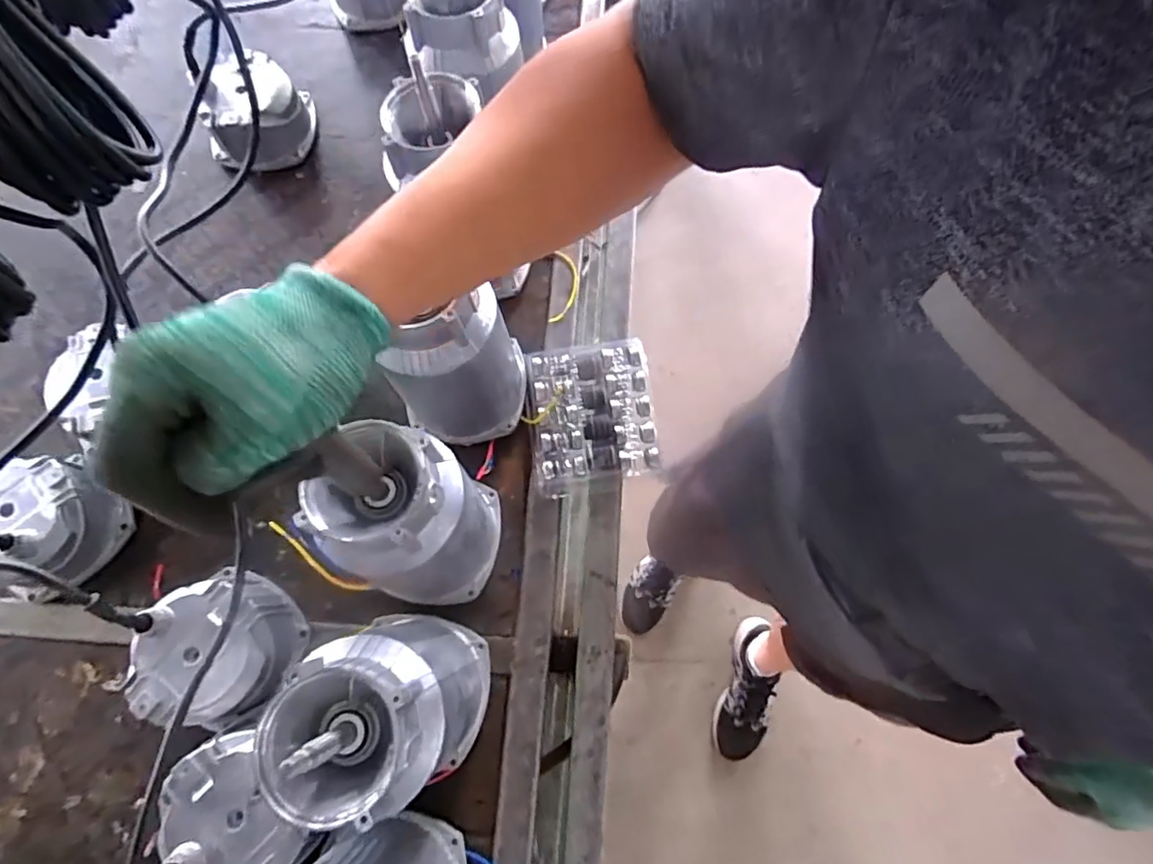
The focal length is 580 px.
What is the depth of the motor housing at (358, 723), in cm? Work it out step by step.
Opposite edges: (259, 723), (482, 723)
Real span ≈ 17.6 cm
Span in pixels = 482 − 259 = 223 px
Distance = focal length × real span ÷ span in pixels = 580 × 17.6 ÷ 223 = 45.8 cm
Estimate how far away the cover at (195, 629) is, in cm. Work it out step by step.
Opposite edges: (129, 645), (308, 644)
Real span ≈ 16.4 cm
Span in pixels = √((308 − 129)² + (645 − 644)²) = 179 px
Distance = focal length × real span ÷ span in pixels = 580 × 16.4 ÷ 179 = 53.1 cm
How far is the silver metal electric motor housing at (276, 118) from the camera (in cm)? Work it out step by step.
Opposite edges: (257, 50), (257, 172)
Real span ≈ 15.7 cm
Span in pixels = 172 − 50 = 122 px
Distance = focal length × real span ÷ span in pixels = 580 × 15.7 ÷ 122 = 74.6 cm
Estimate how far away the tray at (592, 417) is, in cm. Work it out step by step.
Opposite edges: (542, 351), (564, 495)
Real span ≈ 16.0 cm
Span in pixels = √((564 − 542)² + (495 − 351)²) = 146 px
Distance = focal length × real span ÷ span in pixels = 580 × 16.0 ÷ 146 = 63.6 cm
